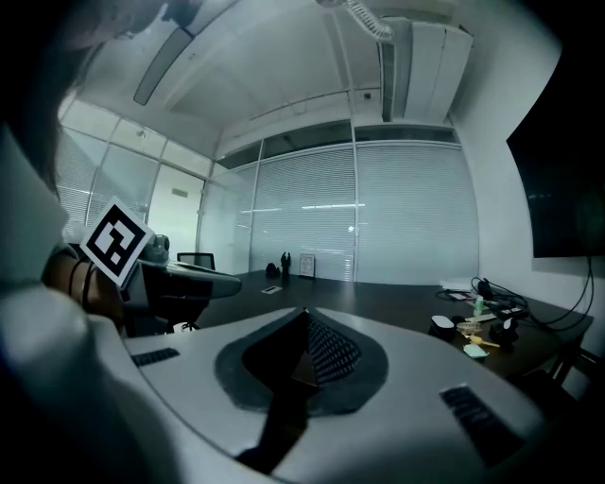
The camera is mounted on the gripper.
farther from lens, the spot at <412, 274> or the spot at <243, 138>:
the spot at <243, 138>
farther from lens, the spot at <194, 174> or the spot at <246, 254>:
the spot at <194, 174>
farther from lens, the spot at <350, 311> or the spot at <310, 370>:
the spot at <350, 311>
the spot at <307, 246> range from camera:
1.5 m
